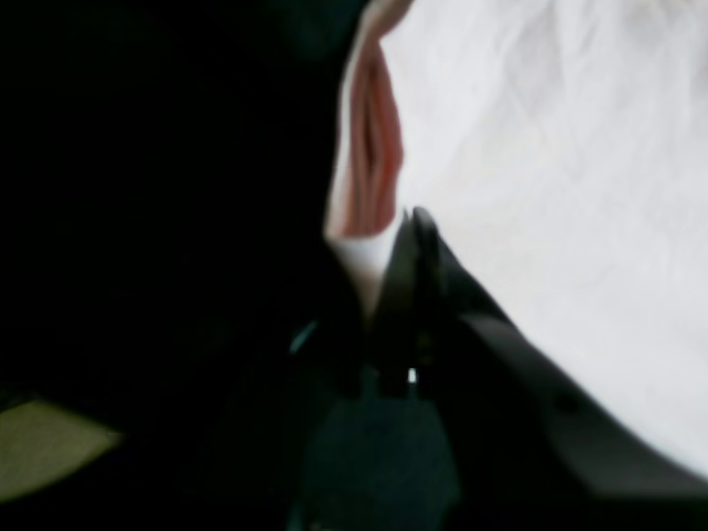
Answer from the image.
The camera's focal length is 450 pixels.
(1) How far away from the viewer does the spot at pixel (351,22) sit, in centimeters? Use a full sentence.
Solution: From where the picture was taken, the spot at pixel (351,22) is about 12.5 cm away.
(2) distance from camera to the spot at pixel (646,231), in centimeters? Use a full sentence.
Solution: Looking through the camera, the spot at pixel (646,231) is about 15.8 cm away.
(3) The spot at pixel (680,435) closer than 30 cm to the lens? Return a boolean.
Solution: true
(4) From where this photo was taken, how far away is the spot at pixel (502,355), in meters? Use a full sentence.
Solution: From the lens, the spot at pixel (502,355) is about 0.070 m away.
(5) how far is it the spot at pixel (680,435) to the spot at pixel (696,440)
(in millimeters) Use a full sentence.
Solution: The estimated distance from the spot at pixel (696,440) to the spot at pixel (680,435) is 9 mm.
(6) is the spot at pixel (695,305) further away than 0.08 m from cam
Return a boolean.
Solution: true
